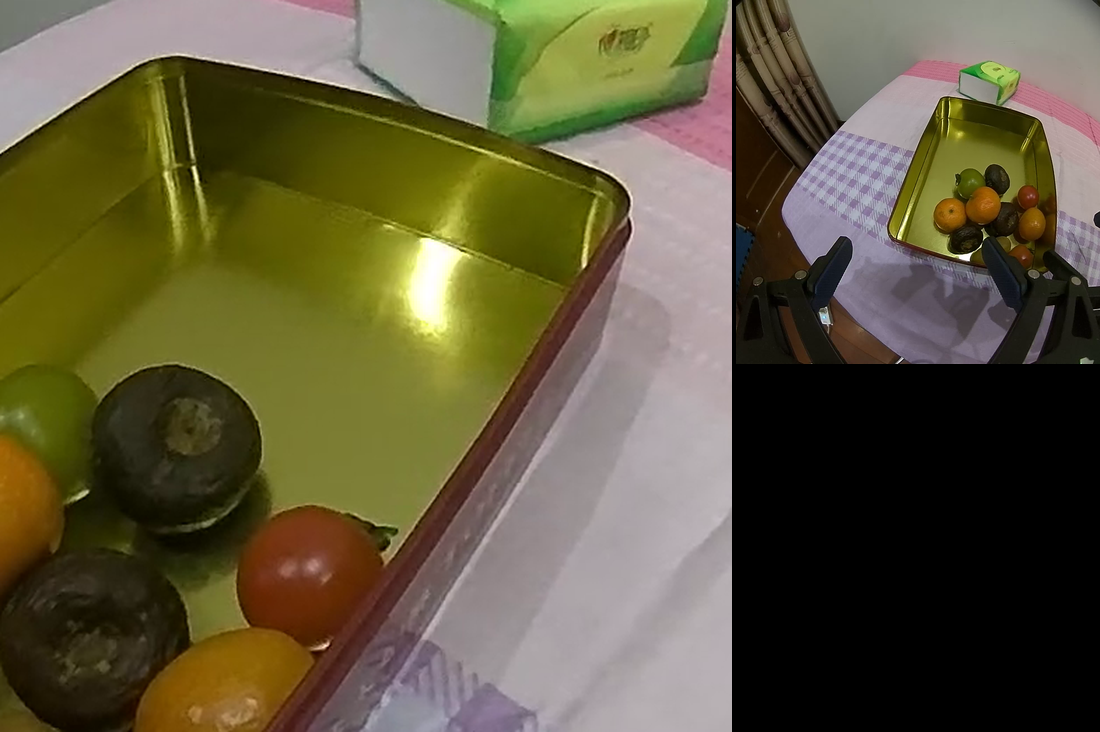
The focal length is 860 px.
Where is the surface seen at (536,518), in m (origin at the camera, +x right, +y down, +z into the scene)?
(0.044, 0.038, 0.216)

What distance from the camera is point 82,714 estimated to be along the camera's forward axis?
159mm

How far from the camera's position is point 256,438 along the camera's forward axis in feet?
0.685

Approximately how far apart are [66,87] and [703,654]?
36.4 cm

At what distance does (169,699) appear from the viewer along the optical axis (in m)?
0.151

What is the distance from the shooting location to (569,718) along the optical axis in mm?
177

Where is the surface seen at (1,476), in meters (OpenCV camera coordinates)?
(-0.074, 0.020, 0.164)

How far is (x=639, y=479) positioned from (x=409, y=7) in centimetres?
21.7

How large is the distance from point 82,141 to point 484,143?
132 mm

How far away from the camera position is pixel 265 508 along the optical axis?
8.49 inches

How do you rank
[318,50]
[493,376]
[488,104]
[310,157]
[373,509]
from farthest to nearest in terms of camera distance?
1. [318,50]
2. [488,104]
3. [310,157]
4. [493,376]
5. [373,509]

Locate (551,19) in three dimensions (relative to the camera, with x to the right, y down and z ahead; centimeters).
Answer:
(6.9, -13.3, 30.2)

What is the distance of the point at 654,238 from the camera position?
302 mm

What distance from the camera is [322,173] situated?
0.295 meters

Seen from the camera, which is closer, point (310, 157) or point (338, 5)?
point (310, 157)

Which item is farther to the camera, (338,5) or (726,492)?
(338,5)

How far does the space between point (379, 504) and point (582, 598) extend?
5.7 centimetres

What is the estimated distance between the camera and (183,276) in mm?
278

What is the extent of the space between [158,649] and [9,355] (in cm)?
12.9

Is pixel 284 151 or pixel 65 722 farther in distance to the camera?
pixel 284 151

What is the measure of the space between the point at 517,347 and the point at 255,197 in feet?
0.374

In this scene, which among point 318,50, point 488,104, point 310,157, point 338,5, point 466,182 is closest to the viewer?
point 466,182

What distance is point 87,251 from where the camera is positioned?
0.288 metres
